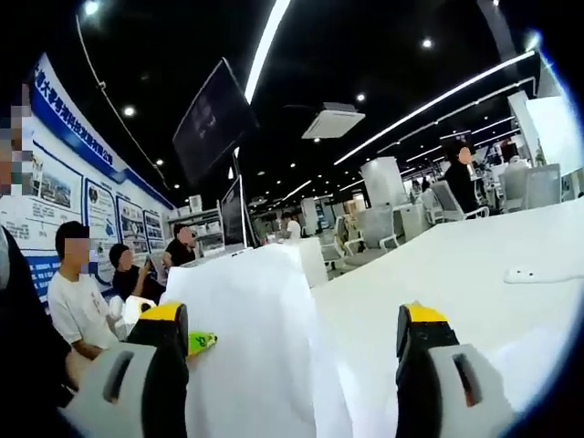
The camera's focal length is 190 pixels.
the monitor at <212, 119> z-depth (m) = 0.6
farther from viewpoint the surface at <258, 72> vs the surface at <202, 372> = surface at <258, 72>
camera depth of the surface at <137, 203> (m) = 2.5
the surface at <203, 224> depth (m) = 4.7
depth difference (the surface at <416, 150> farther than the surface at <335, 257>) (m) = 2.4
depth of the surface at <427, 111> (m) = 3.2
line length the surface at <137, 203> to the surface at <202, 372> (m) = 3.5
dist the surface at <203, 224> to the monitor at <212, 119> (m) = 4.6
